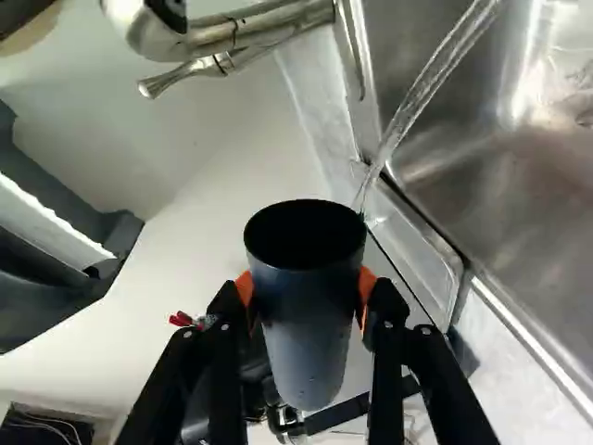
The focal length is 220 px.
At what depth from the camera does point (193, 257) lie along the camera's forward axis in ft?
2.049

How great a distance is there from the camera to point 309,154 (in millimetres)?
507

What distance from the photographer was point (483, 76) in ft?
0.979

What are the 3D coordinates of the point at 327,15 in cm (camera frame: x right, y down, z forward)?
(2.8, -26.6, 26.6)

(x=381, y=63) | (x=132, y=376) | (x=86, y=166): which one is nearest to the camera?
(x=381, y=63)

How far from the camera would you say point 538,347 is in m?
0.207

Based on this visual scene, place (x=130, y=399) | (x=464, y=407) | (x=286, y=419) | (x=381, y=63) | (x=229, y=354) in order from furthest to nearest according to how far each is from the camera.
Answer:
(x=130, y=399), (x=286, y=419), (x=381, y=63), (x=229, y=354), (x=464, y=407)

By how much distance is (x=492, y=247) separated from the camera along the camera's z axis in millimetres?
228

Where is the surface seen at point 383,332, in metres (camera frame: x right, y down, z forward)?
(0.042, 0.054, 0.118)

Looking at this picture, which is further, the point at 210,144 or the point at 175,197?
the point at 175,197

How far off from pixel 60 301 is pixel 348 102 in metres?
0.584

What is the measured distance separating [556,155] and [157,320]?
1057 mm

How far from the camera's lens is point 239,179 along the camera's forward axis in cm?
50.8

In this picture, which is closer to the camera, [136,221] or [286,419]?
[136,221]

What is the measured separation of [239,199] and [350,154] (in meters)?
0.283

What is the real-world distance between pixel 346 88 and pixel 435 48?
0.150 meters

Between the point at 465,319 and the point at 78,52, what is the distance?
70.6 cm

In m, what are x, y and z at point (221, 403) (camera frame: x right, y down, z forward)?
(-0.033, 0.069, 0.088)

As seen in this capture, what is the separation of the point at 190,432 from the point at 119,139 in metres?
0.621

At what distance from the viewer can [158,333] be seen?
0.822m

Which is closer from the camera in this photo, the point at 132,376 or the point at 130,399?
the point at 132,376

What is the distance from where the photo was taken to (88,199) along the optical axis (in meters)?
0.460

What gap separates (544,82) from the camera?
266 millimetres
